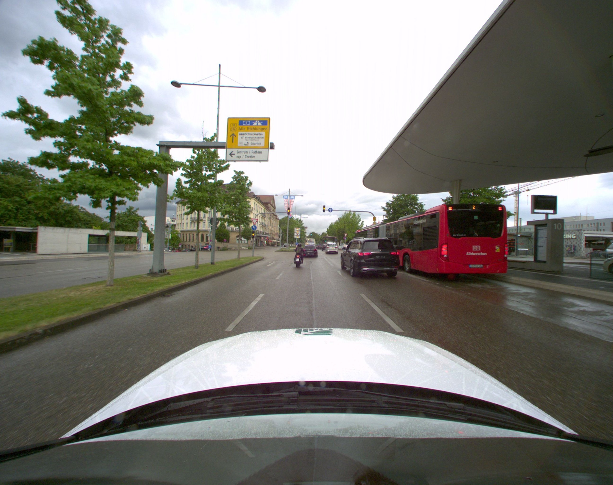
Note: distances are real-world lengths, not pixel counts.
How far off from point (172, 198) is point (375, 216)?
77.2 ft

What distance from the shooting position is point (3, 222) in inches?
1099

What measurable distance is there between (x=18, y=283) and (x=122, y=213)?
4652cm

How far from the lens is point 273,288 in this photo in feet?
25.6

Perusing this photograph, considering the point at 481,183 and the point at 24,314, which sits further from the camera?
the point at 481,183

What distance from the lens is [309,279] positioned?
9.91m

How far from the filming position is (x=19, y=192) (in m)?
29.6

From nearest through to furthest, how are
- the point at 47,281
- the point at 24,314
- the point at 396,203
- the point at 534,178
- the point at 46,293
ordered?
the point at 24,314 → the point at 46,293 → the point at 47,281 → the point at 534,178 → the point at 396,203

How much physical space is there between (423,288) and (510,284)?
3.42 metres

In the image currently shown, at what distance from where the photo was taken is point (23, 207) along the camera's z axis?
29738mm

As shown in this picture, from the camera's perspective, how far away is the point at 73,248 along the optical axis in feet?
91.8

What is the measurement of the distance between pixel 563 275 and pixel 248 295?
12.7 meters

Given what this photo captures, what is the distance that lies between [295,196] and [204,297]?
45.5 meters

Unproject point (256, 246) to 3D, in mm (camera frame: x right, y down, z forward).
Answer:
(-18661, 1883, 78031)

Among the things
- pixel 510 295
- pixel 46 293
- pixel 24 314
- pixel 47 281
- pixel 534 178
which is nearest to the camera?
pixel 24 314

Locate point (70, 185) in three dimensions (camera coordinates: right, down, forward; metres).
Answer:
(-8.15, -1.87, 7.76)

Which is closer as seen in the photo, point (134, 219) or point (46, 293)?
point (46, 293)

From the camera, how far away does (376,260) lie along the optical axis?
30.9 feet

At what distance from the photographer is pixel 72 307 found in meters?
5.27

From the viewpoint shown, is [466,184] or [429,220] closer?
[429,220]

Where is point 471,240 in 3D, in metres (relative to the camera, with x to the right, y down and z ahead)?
(6.05, 0.00, 8.66)

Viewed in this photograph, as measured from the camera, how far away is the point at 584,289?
645cm

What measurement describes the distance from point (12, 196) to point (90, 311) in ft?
143
